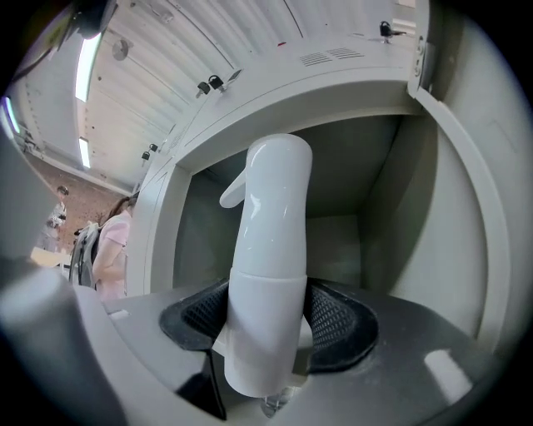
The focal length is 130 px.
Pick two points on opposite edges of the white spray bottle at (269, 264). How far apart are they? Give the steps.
True span ≈ 4.8 cm
Edges: (233, 263), (306, 267)
Span in the image = √((306 − 233)² + (267 − 263)²) = 73 px
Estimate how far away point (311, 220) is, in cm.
43.0
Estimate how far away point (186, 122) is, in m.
0.211
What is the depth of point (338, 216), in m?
0.387
